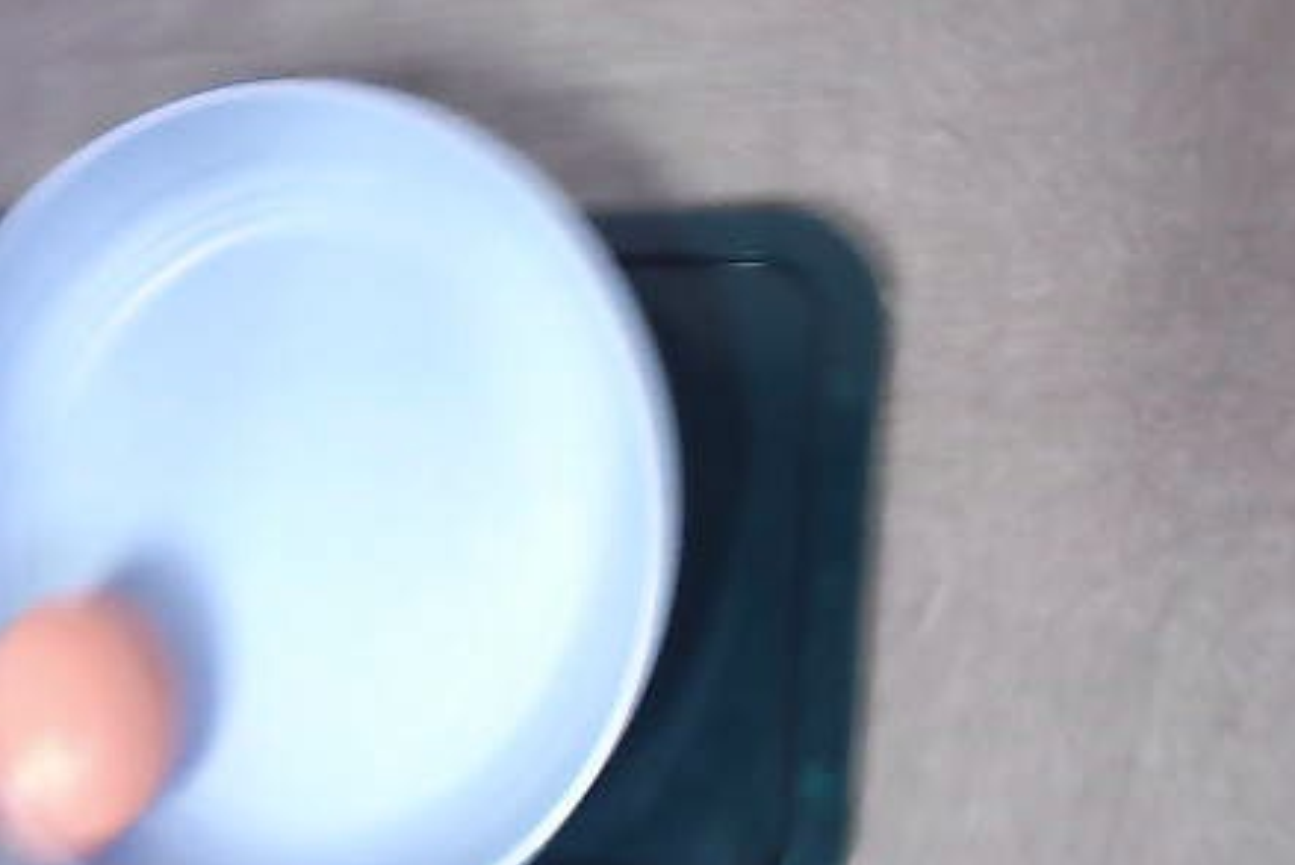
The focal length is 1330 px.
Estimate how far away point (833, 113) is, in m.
0.299
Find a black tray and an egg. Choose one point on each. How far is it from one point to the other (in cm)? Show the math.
Black tray: at (724, 783), depth: about 29.6 cm
Egg: at (69, 710), depth: about 29.7 cm
Gap across the image: about 14.6 cm
Depth gap = 29.7 - 29.6 = 0.1 cm
Distance = sqrt(gap across the image^2 + depth gap^2) = sqrt(14.6^2 + 0.1^2) = 14.6 cm
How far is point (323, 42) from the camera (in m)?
0.332
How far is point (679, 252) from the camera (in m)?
0.301
